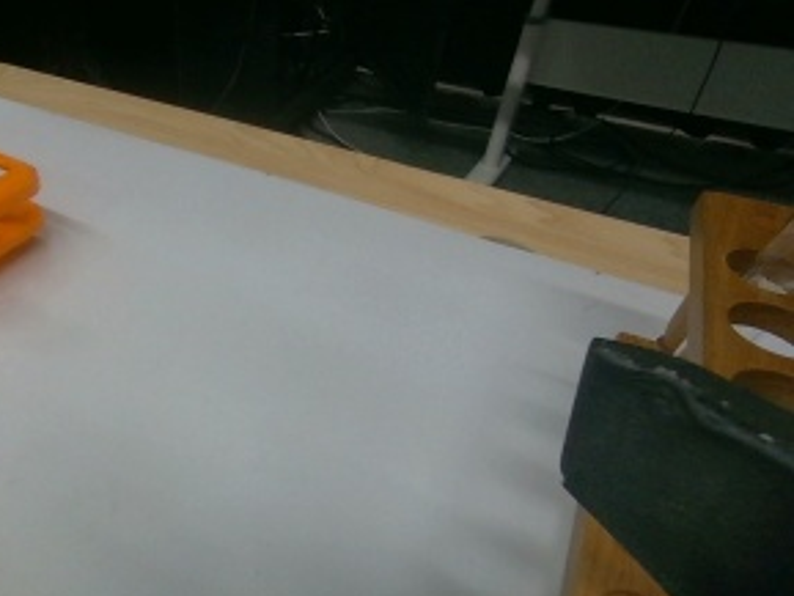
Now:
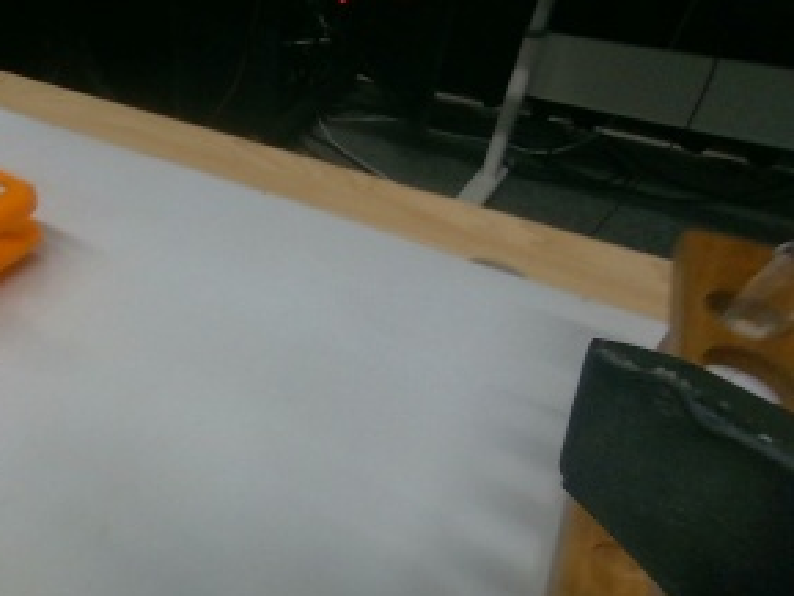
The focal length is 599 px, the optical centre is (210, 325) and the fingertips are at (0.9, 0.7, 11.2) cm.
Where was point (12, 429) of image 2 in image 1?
[14, 418]
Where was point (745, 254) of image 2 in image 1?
[767, 212]
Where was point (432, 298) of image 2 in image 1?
[442, 274]
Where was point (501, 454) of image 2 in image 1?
[513, 433]
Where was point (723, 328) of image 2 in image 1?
[747, 285]
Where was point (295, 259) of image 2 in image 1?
[301, 238]
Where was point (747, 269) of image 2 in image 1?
[769, 229]
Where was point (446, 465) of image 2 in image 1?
[459, 444]
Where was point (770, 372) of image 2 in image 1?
out of view
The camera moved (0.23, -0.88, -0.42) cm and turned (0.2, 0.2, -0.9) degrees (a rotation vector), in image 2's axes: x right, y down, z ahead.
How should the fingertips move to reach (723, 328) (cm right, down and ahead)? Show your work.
Match in image 1: (747, 285)
Lens distortion: small
Without the rotation = (747, 285) rotated by (-0.2, -0.2, 0.9) degrees = (744, 296)
Disparity in y = 296 - 328 = -32 px
Pixels from centre = 296 - 325 = -29 px
Depth = (focal length * move down - pixels from centre * move ahead) / disparity = (599 * (-0.88) - (-29) * (-0.42)) / (-32) = (-527.12 - 12.18) / (-32) = -539.3 / (-32) = 16.9 cm
Right of the camera ≈ 14.7 cm
Down from the camera ≈ 0.1 cm
Offset = (right, down, depth) - fingertips = (14.7, 0.1, 16.9) - (0.9, 0.7, 11.2) = (13.8, -0.6, 5.7) cm
Is that point where the fingertips would close? no
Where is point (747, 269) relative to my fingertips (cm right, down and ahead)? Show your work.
Match in image 1: (769, 229)
Lens distortion: small
Without the rotation = (769, 229) rotated by (-0.2, -0.2, 0.9) degrees = (766, 240)
Disparity in y = 240 - 269 = -29 px
Pixels from centre = 240 - 325 = -85 px
Depth = (focal length * move down - pixels from centre * move ahead) / disparity = (599 * (-0.88) - (-85) * (-0.42)) / (-29) = (-527.12 - 35.7) / (-29) = -562.82 / (-29) = 19.4 cm
Right of the camera ≈ 17.6 cm
Down from the camera ≈ -1.8 cm
Offset = (right, down, depth) - fingertips = (17.6, -1.8, 19.4) - (0.9, 0.7, 11.2) = (16.7, -2.5, 8.2) cm
Is that point where the fingertips would close? no
